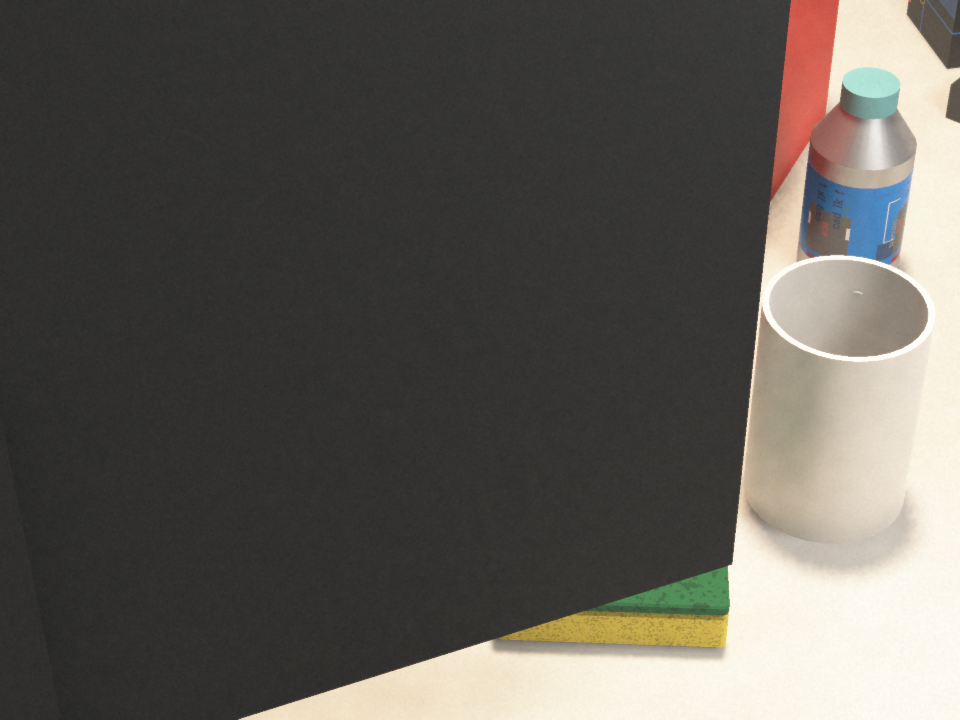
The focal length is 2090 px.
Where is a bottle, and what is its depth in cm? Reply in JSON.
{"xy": [859, 173], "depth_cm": 108.9}
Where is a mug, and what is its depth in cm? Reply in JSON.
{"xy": [836, 405], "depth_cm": 93.6}
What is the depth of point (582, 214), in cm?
71.4
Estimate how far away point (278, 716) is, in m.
0.910
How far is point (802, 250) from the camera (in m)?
1.145
